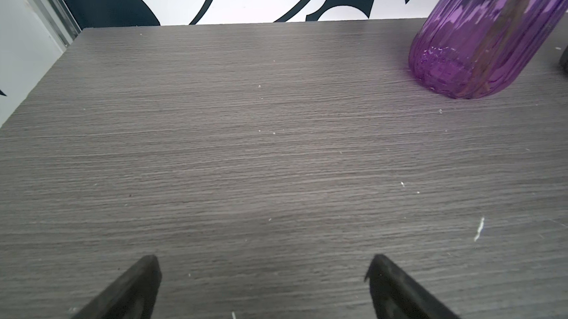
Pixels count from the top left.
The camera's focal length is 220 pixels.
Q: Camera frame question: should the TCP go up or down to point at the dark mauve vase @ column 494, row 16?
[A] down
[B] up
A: [B]
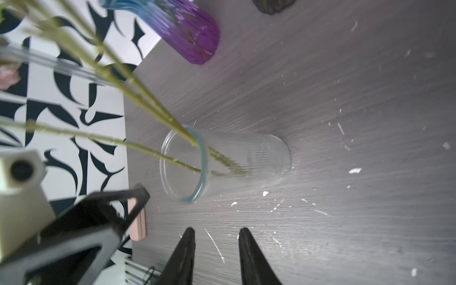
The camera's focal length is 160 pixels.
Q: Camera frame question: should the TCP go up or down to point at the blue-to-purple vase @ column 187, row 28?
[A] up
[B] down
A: [A]
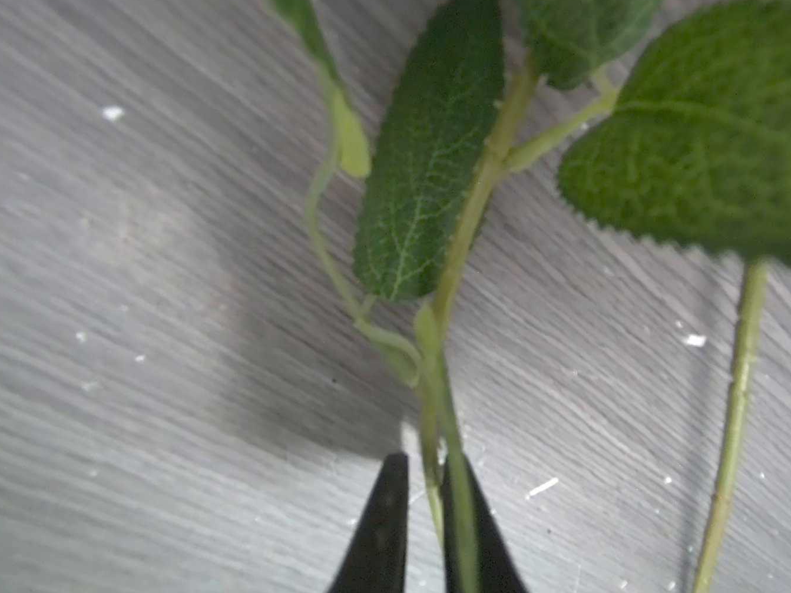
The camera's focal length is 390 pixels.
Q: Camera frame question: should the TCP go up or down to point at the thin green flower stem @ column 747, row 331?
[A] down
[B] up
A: [B]
